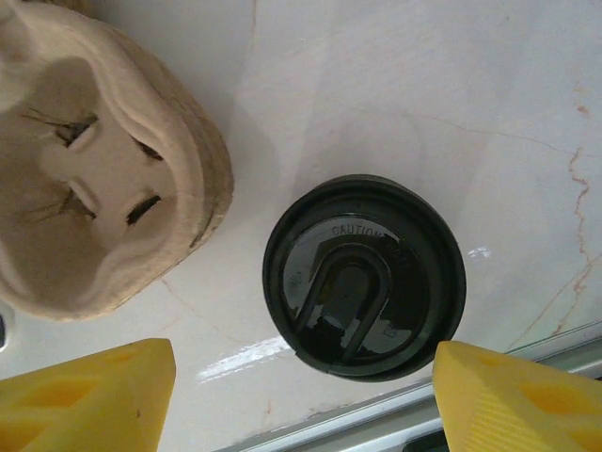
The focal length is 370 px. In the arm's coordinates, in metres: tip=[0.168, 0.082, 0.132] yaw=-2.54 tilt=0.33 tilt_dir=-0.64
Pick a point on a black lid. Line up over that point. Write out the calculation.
Black lid: at (364, 278)
Where the gripper would land: (320, 280)
Offset right in the picture ≈ 0.018 m
Offset up in the picture ≈ 0.002 m
Picture right, in the arm's axes = (cos(yaw), sin(yaw)) = (cos(-2.54), sin(-2.54)) = (-0.824, -0.566)
Picture up, in the arm's axes = (-sin(yaw), cos(yaw)) = (0.566, -0.824)
Move = offset right * picture right + offset up * picture up = 0.018 * (-0.824, -0.566) + 0.002 * (0.566, -0.824) = (-0.014, -0.012) m
New position = tip + move = (0.168, 0.082) + (-0.014, -0.012) = (0.154, 0.070) m
Distance to move = sqrt((-0.014)^2 + (-0.012)^2) = 0.018 m
Lined up to begin with (within 0.02 m)? 0.018 < 0.02, so yes
